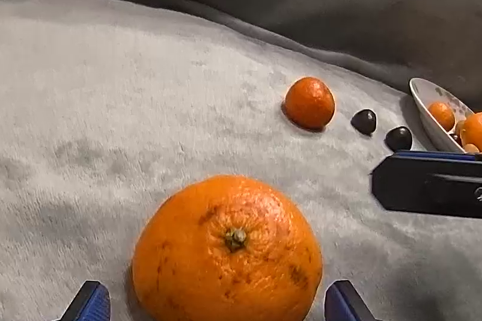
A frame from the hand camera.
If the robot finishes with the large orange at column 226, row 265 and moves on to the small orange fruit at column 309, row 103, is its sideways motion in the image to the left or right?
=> right
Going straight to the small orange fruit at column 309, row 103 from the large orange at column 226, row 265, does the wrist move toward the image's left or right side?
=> right
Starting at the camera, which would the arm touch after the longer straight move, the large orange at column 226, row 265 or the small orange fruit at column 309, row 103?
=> the small orange fruit
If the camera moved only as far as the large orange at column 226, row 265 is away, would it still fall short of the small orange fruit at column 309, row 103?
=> yes
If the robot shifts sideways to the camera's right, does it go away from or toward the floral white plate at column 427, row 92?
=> toward
